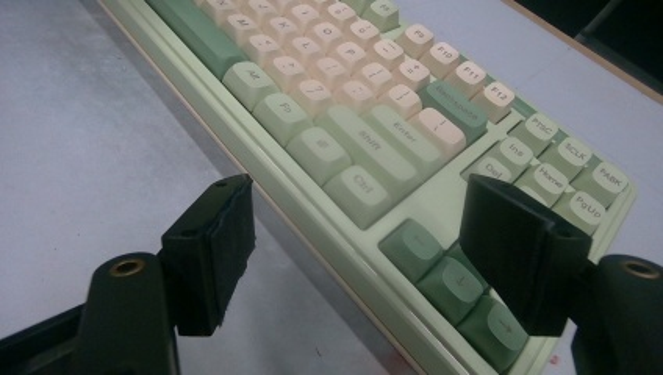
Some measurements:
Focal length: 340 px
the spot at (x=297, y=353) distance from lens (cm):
11.6
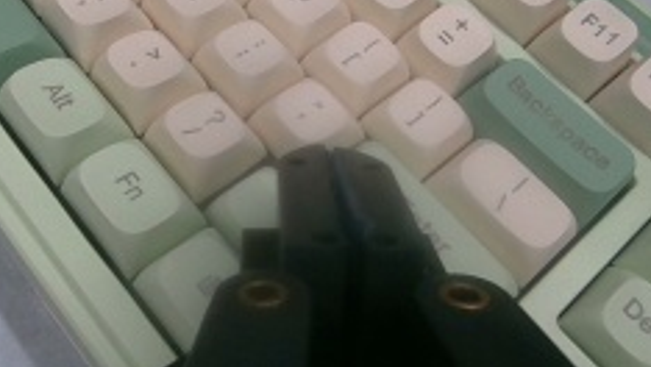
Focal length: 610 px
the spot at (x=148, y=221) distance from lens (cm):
10.2
